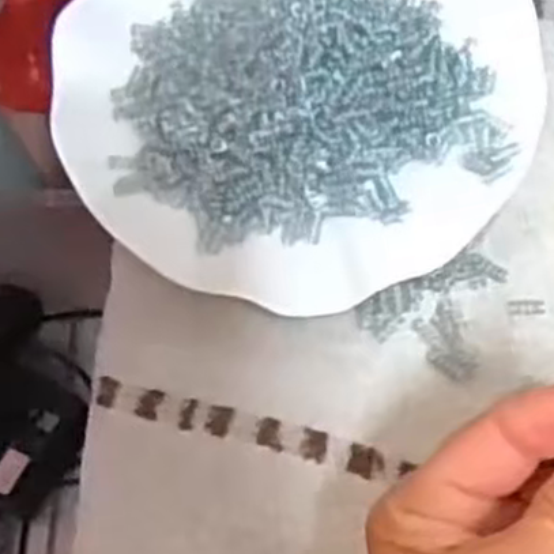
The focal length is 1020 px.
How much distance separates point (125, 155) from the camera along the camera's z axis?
39.6 cm

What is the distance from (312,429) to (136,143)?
12.9cm

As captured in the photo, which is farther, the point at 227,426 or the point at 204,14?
the point at 204,14

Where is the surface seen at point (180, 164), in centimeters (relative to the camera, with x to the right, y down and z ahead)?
(-3.6, -4.3, 39.0)

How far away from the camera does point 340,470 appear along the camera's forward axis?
36.4 cm

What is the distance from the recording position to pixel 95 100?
39.9 cm

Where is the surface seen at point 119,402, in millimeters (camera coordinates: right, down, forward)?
(-57, 45, 377)

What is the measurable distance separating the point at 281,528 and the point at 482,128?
16.6 centimetres

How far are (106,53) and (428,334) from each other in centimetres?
16.6

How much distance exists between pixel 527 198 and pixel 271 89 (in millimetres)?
107

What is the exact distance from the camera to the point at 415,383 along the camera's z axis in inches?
14.56

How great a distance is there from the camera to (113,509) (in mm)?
366

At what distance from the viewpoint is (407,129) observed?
39.0cm

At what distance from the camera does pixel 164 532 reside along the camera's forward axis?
36.2cm

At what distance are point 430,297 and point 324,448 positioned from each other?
0.225ft

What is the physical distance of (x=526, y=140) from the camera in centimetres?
37.4

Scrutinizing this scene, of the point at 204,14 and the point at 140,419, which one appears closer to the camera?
the point at 140,419

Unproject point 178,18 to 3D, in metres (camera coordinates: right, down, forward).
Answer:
(-0.039, -0.104, 0.417)

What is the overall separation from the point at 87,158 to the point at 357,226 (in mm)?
104

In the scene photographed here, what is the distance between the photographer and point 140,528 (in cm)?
36.3
